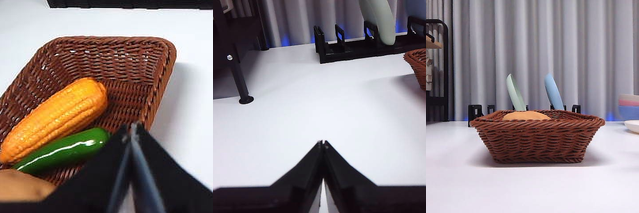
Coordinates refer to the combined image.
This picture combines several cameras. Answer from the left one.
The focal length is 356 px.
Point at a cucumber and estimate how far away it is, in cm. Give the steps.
Pixel: (63, 150)
Edge pixels: (57, 139), (66, 164)
Size in pixels = √((66 - 57)² + (164 - 139)²) = 27 px
Actual size ≈ 2.7 cm
Distance = focal length × actual size / size in pixels = 356 × 2.7 / 27 = 35.6 cm
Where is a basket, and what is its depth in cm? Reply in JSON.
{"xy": [133, 62], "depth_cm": 46.3}
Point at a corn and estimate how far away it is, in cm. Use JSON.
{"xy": [55, 119], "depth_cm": 39.4}
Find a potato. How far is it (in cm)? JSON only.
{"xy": [7, 187], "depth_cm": 31.6}
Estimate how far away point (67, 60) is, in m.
0.50
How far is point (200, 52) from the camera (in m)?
0.52
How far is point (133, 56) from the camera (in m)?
0.46
